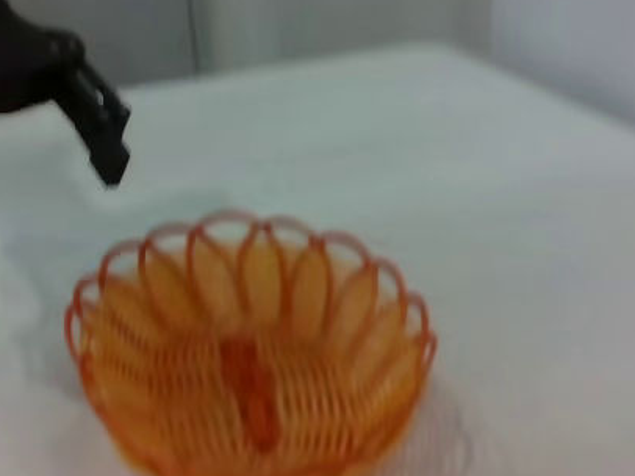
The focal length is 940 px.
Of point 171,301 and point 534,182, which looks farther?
point 534,182

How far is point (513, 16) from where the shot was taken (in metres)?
0.835

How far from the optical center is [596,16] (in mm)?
736

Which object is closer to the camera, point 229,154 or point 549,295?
point 549,295

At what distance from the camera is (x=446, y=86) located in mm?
781

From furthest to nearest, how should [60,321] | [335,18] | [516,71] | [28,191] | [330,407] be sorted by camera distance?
1. [335,18]
2. [516,71]
3. [28,191]
4. [60,321]
5. [330,407]

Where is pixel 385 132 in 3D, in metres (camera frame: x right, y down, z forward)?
(0.049, -0.076, 0.692)

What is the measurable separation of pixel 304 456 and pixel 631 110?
1.550ft

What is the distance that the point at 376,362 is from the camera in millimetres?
380

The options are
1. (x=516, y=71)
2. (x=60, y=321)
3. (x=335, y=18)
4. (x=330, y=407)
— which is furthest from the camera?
(x=335, y=18)

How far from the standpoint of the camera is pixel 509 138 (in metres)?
0.677

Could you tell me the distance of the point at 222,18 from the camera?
1940 mm

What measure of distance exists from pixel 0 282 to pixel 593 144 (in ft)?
1.324

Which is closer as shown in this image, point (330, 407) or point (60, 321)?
point (330, 407)

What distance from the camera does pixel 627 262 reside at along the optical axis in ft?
1.696

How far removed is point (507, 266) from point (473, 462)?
0.162 metres

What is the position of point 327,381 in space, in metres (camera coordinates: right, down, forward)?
(0.004, 0.059, 0.387)

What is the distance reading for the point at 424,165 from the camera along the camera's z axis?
2.092 feet

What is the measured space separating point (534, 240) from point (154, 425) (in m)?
0.268

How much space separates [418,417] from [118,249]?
0.691ft

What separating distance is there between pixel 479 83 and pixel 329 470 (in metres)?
0.546

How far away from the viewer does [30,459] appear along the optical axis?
14.73 inches

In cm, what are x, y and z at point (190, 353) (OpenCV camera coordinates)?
(-5.4, 4.9, 39.9)
